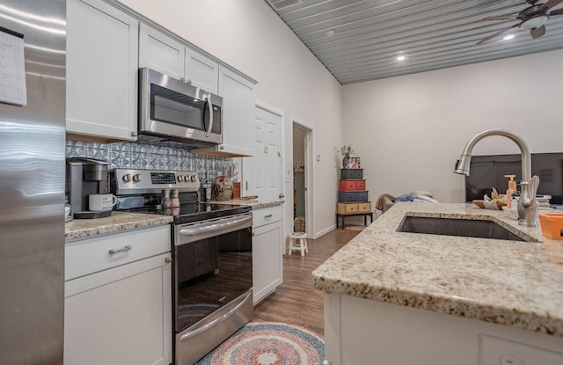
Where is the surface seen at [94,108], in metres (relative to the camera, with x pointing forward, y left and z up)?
(1.55, 1.02, 0.40)

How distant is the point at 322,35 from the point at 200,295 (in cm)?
444

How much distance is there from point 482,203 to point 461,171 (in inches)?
36.5

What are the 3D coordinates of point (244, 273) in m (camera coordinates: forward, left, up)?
(2.16, 0.28, -0.69)

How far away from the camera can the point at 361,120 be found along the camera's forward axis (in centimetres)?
683

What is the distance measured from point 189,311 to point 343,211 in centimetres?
491

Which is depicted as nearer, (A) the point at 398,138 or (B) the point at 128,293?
(B) the point at 128,293

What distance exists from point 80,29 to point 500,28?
563 cm

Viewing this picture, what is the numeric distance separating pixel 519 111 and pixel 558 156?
3.59ft

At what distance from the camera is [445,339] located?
50cm

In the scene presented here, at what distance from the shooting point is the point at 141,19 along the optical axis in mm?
1782

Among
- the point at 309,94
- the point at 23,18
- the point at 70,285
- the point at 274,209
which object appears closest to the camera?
the point at 23,18

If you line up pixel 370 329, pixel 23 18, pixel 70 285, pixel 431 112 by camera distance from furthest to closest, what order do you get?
pixel 431 112 > pixel 70 285 > pixel 23 18 > pixel 370 329

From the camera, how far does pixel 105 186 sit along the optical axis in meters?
1.67

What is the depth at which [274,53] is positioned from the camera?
13.1ft

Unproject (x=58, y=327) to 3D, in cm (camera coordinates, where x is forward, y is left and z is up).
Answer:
(112, 87, -57)

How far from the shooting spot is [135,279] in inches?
55.9

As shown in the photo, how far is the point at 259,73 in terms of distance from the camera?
3.65 metres

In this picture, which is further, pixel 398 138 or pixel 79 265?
pixel 398 138

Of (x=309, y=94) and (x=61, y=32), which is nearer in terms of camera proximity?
(x=61, y=32)

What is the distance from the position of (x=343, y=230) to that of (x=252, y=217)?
407cm

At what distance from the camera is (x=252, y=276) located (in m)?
2.27

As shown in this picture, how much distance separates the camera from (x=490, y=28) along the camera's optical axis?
447 centimetres
